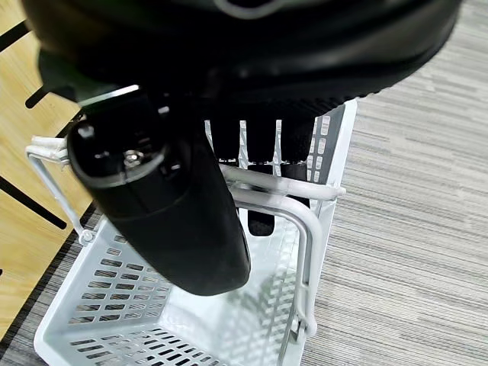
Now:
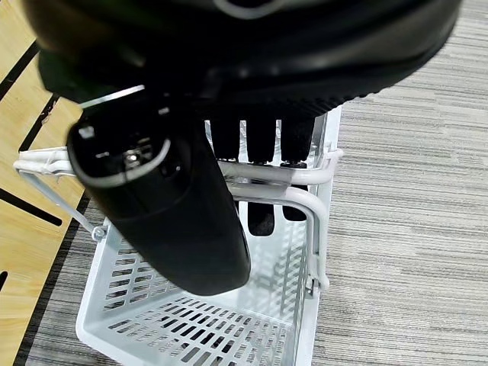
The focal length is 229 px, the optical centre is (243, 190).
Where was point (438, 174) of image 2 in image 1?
[449, 237]
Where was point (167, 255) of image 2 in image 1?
on the gripper
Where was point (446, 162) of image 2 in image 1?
[458, 226]
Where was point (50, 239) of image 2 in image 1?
[52, 241]
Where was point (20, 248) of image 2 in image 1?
[20, 247]
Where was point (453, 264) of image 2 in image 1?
[454, 336]
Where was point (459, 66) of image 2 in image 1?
[480, 131]
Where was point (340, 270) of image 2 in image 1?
[337, 324]
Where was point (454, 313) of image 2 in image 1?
out of view
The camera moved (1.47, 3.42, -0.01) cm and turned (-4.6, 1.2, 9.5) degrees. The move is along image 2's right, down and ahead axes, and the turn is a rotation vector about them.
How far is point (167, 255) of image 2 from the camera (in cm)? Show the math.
Same point in image 1: it moves with the camera, so can't triangulate
Depth by eye ≈ 7.4 cm
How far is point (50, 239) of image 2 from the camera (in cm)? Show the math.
Same point in image 1: (52, 241)
Lens distortion: small
Corrected for the turn = (52, 241) rotated by (4.6, -1.2, -9.5) degrees = (57, 254)
Disparity in y = 254 - 239 = 15 px
Pixels from centre = 254 - 190 = 64 px
Depth = (focal length × move down - pixels from centre × move ahead) / disparity = (229 × 3.42 - 64 × (-0.01)) / 15 = (783.18 - (-0.64)) / 15 = 783.82 / 15 = 52.3 cm
